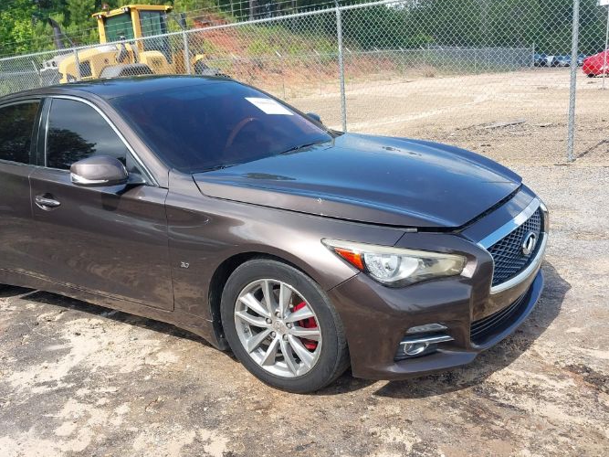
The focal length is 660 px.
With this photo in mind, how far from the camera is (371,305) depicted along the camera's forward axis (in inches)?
116

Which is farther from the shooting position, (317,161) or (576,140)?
(576,140)

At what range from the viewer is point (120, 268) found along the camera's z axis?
3.82 m

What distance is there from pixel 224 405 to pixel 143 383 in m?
0.56

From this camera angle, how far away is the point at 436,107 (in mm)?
19060

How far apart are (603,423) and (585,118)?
12.2 m

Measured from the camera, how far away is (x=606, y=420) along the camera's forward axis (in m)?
2.93

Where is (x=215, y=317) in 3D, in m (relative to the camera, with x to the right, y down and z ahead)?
(-0.48, 0.48, 3.51)

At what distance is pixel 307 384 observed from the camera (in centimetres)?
322

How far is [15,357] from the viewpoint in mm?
4042

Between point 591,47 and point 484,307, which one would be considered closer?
point 484,307

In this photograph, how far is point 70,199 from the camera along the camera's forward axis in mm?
3967

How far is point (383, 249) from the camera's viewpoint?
296cm

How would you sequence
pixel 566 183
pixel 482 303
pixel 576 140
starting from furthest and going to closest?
pixel 576 140
pixel 566 183
pixel 482 303

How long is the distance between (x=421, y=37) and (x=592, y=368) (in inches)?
840

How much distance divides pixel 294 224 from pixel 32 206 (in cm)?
201

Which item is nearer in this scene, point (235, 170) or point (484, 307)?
point (484, 307)

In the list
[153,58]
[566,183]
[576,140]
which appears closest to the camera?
[566,183]

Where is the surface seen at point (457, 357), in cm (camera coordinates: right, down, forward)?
(71, 60, 306)

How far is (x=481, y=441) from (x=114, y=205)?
2308 millimetres

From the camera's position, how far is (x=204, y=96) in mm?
4395

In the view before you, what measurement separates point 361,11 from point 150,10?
23.8 feet

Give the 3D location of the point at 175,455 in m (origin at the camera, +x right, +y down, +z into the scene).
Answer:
(-0.57, 1.01, 2.89)
